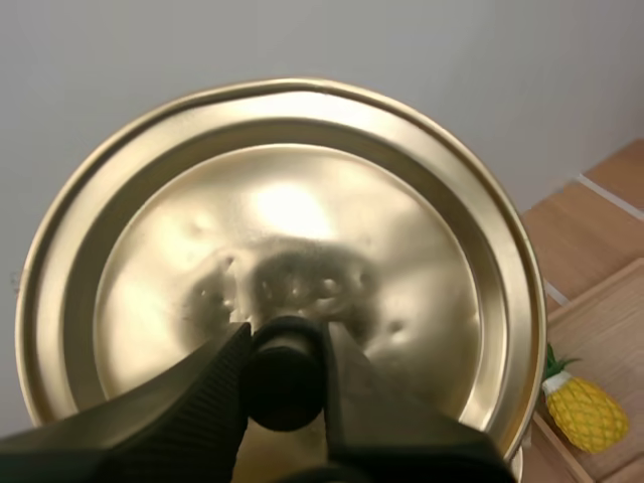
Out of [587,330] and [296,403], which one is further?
[587,330]

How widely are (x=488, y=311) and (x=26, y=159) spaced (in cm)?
36.6

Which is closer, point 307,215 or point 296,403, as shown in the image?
point 296,403

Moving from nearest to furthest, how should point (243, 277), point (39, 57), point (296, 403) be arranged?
point (296, 403) → point (243, 277) → point (39, 57)

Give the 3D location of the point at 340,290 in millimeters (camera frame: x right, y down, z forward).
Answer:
(5, 19, 136)

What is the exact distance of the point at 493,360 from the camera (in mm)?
138

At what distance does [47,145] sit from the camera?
31.9 centimetres

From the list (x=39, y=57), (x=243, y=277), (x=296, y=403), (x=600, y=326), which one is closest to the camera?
(x=296, y=403)

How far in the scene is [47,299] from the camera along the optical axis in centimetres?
12.8

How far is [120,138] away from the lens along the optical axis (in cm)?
12.6

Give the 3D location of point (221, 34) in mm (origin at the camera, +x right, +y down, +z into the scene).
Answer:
(-84, -163, 315)

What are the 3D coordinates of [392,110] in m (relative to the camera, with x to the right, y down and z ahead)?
(0.021, -0.040, 0.124)

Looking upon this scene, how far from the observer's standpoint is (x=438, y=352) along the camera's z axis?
140 mm

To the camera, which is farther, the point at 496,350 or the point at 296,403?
the point at 496,350

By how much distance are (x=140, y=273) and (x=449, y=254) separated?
0.355ft

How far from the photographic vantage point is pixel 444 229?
0.139 m

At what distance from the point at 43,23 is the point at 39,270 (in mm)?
241

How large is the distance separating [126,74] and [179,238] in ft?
0.794

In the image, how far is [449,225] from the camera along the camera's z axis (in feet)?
0.453

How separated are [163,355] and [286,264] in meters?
0.055

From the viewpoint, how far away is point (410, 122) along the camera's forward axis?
0.126 meters

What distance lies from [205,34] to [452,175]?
0.879 ft

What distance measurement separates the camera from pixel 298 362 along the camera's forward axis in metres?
0.108
